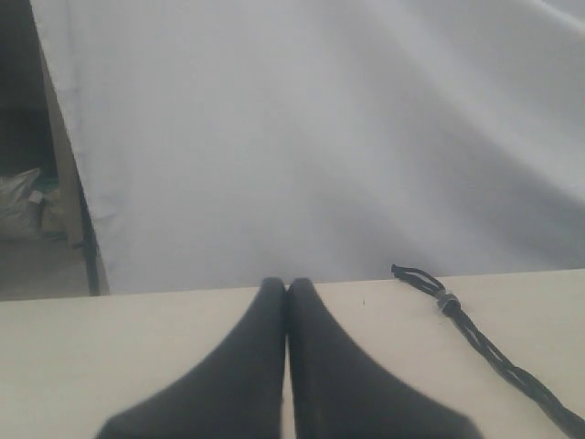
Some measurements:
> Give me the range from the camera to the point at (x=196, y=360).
53 cm.
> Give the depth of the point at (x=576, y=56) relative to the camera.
77 cm.
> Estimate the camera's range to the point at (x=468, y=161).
82 cm.
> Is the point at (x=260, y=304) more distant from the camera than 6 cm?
Yes.
